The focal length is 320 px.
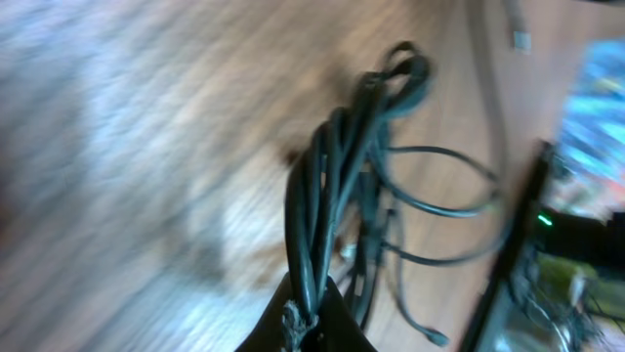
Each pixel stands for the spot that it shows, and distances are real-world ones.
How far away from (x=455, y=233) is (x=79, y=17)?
0.321m

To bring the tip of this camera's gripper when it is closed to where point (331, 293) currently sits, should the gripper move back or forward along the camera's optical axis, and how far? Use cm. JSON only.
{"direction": "back", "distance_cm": 1.8}

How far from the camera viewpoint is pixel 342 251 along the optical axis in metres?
0.197

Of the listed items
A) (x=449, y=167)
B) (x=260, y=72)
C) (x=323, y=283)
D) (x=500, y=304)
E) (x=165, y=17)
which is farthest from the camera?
(x=500, y=304)

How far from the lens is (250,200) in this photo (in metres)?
0.147

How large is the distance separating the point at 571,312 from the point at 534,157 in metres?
1.145

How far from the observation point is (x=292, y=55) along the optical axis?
0.152 meters

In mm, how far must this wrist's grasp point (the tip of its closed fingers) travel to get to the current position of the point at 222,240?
59

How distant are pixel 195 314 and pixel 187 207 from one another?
1.87 inches

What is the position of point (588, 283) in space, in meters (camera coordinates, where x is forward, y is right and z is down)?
(1.282, 1.121, 0.434)

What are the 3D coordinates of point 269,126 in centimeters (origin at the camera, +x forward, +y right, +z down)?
(14.8, -2.1, -2.3)

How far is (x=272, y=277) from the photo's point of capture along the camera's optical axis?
0.162m

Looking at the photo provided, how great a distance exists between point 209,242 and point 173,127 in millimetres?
50

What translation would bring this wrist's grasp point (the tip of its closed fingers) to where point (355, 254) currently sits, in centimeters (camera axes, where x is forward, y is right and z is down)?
(10.9, 2.8, 1.6)

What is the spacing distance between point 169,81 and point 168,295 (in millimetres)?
83

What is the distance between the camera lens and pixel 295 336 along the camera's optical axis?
6.7 cm

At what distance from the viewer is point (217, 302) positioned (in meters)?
0.142

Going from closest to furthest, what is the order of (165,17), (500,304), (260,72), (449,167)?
(165,17) → (260,72) → (449,167) → (500,304)

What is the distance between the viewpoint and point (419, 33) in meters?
0.223

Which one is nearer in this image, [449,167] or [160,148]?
[160,148]

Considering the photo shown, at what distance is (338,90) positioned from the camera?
0.176 m

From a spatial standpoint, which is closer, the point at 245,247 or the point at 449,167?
the point at 245,247

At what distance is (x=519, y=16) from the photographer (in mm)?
355

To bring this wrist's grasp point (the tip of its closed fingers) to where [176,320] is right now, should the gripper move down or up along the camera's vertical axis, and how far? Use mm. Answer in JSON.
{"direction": "down", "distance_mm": 25}

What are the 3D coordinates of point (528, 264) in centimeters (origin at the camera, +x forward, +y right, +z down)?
(40.4, 27.6, 11.3)

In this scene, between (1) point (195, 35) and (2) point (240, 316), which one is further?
(2) point (240, 316)

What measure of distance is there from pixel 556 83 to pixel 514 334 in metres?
1.303
